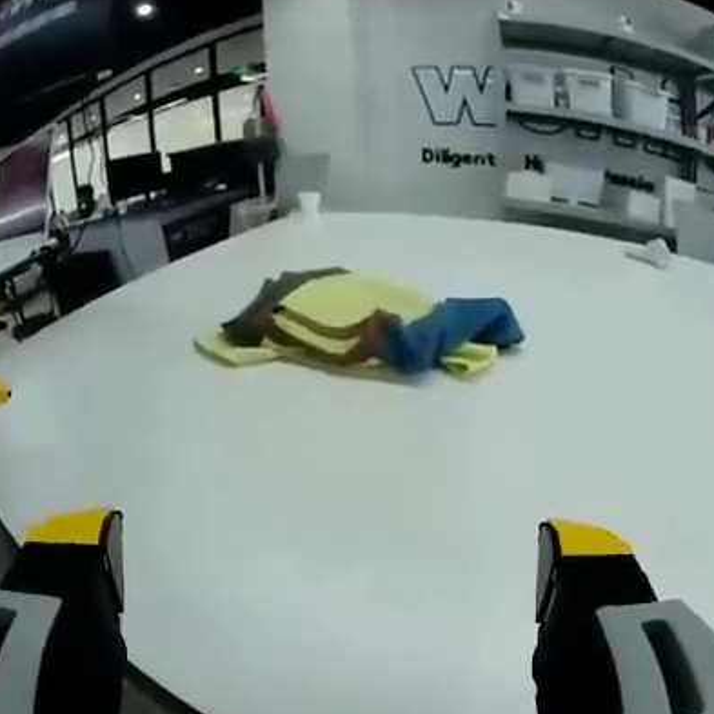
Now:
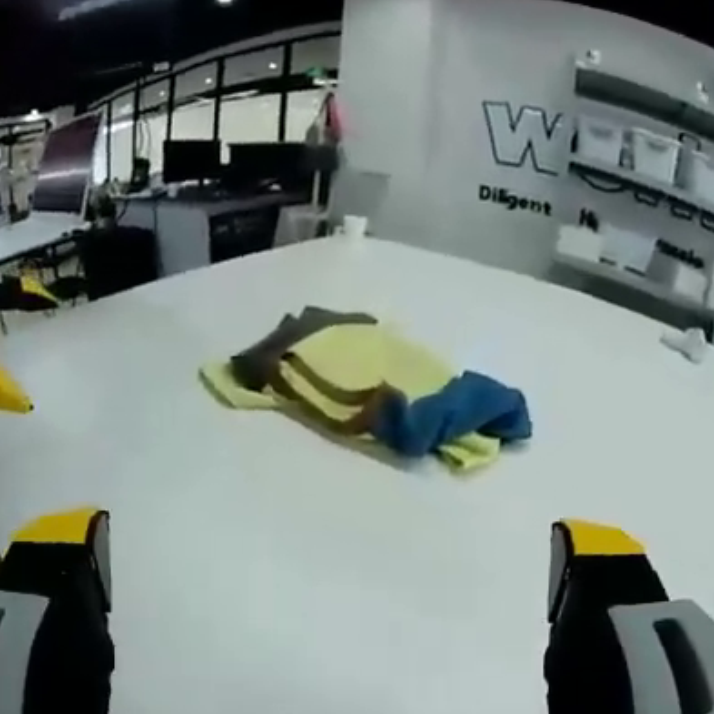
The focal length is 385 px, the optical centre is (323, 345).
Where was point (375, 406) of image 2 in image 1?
[373, 332]
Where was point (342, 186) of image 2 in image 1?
[286, 173]
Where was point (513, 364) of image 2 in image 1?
[489, 289]
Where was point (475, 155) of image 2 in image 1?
[411, 121]
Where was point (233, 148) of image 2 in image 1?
[173, 157]
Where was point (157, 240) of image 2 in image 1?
[114, 260]
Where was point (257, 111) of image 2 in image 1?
[190, 118]
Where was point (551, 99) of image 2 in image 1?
[479, 55]
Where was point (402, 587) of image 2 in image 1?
[444, 484]
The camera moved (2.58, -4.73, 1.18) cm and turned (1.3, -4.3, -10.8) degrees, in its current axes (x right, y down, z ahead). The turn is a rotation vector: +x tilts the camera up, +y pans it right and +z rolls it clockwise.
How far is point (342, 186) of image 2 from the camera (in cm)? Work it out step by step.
Same point in image 1: (286, 173)
Lens distortion: too large to triangulate
Depth ~ 254.0 cm
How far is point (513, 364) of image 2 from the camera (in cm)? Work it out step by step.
Same point in image 1: (489, 289)
Lens distortion: too large to triangulate
Depth ~ 50.1 cm
